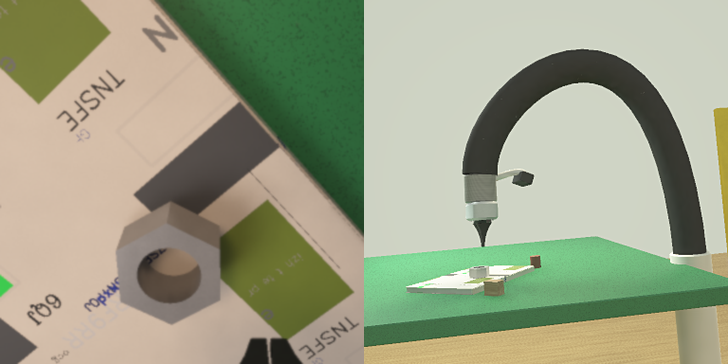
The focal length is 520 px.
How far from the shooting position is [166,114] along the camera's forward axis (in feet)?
0.645

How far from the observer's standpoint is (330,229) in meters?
0.209

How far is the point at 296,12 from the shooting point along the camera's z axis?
19.1cm

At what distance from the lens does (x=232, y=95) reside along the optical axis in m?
0.192

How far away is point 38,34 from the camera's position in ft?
0.620

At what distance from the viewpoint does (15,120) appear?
201mm
